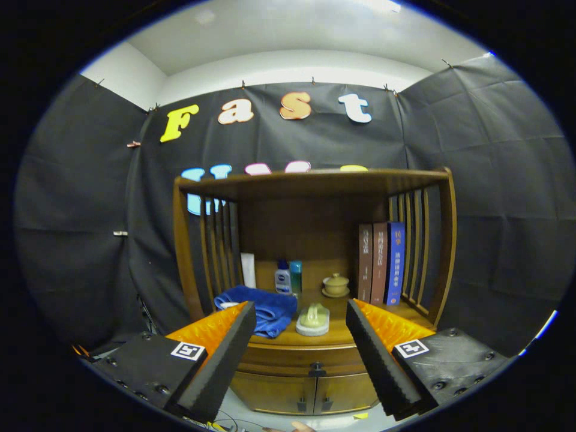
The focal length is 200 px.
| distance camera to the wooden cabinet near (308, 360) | 0.29 meters |
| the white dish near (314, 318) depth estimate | 0.37 meters |
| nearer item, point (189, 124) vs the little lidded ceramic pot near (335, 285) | the little lidded ceramic pot near (335, 285) |
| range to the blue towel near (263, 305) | 0.40 meters |
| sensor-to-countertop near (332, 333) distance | 0.35 meters |
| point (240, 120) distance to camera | 1.10 meters |
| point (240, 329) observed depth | 0.10 meters |
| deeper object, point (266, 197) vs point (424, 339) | point (266, 197) |
